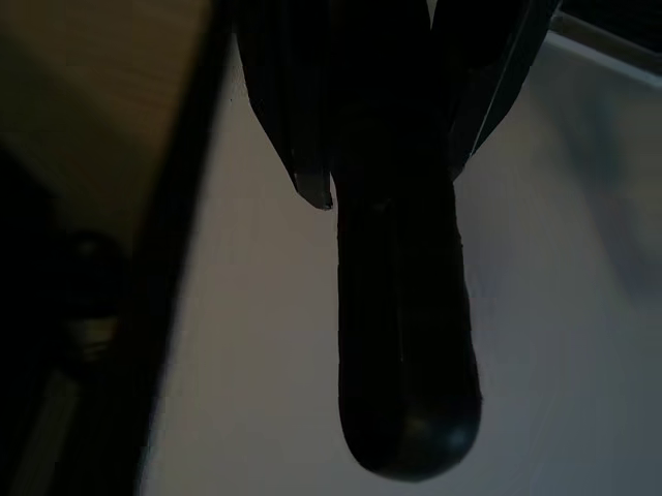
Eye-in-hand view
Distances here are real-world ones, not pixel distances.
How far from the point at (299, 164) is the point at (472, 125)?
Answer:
It's about 32 mm.
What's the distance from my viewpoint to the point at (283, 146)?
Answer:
Close to 78 mm.
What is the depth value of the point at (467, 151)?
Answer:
It's about 79 mm away.
